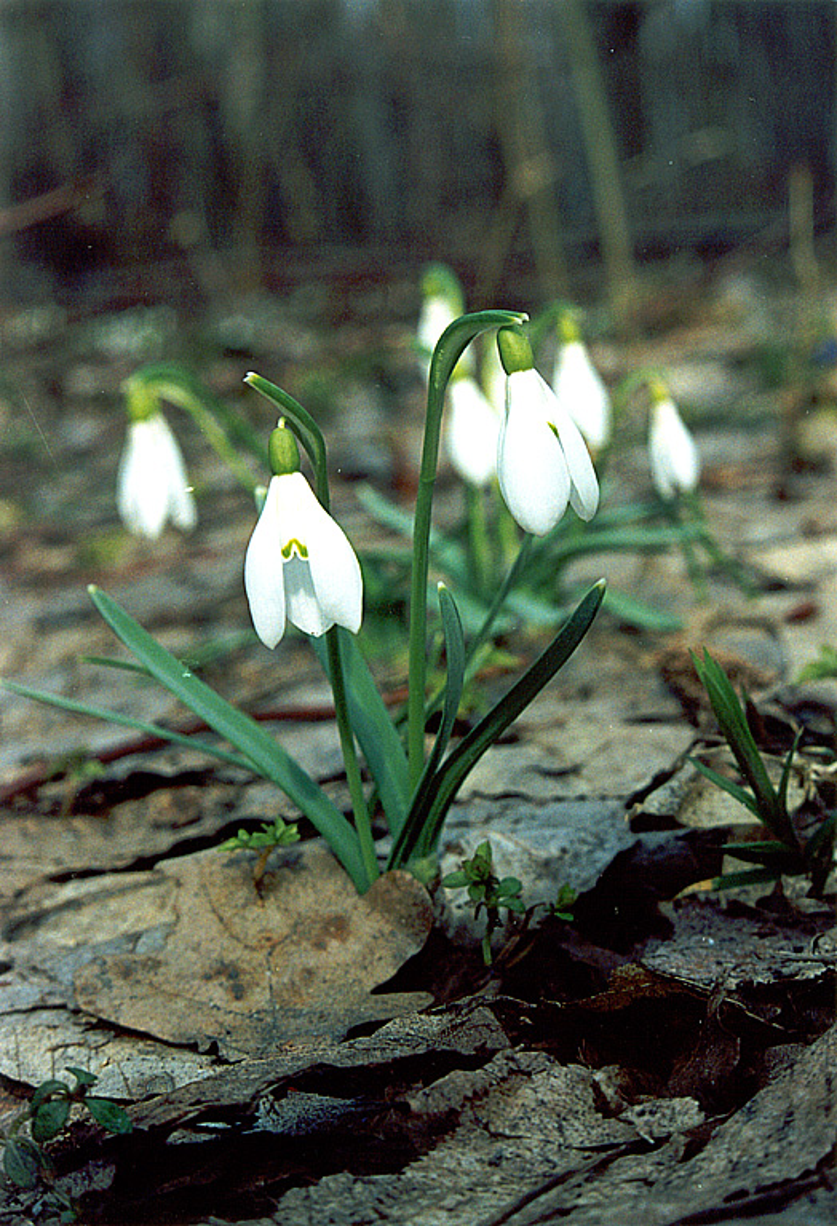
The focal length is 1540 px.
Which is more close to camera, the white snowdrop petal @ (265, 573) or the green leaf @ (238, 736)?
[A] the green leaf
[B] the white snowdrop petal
B
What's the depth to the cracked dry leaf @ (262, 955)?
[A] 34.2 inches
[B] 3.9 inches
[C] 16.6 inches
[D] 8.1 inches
D
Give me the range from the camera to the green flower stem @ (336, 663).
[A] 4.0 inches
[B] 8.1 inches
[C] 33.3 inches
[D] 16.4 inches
B
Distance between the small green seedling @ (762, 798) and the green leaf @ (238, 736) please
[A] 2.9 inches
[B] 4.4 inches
A
